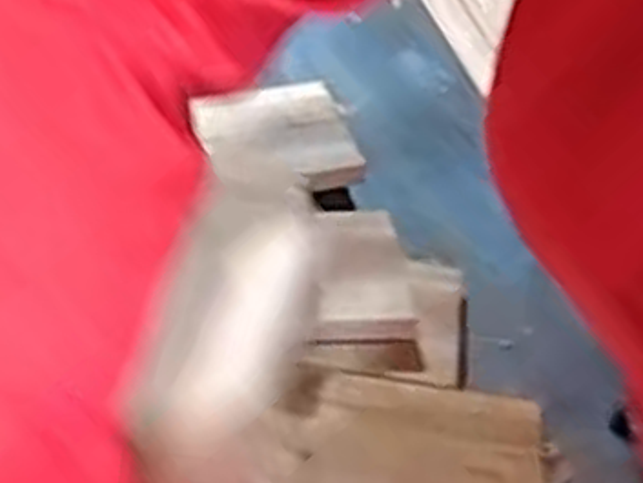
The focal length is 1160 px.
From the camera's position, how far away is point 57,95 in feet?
0.937

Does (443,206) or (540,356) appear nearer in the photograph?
(540,356)

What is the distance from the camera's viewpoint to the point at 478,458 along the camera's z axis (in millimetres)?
551

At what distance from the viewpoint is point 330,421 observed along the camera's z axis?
0.554 meters

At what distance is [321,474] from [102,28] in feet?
0.985

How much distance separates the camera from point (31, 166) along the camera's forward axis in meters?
0.284

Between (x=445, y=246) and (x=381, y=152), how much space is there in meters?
0.069

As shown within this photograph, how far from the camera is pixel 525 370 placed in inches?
24.19

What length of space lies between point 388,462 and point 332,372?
0.050 metres

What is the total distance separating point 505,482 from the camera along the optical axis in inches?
21.37

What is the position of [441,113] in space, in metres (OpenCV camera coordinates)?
(0.071, -0.077, 0.708)

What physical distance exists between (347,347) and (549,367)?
11.0cm

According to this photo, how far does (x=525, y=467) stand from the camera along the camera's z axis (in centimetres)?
55.0

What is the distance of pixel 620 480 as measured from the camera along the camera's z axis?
0.570m

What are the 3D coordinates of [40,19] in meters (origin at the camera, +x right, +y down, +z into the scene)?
(-0.071, -0.057, 0.286)

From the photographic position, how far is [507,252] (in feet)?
2.188

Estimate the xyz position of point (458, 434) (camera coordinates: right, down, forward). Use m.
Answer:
(0.061, 0.088, 0.560)

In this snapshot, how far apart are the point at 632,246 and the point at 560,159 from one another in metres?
0.024

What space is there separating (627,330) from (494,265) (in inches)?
15.58
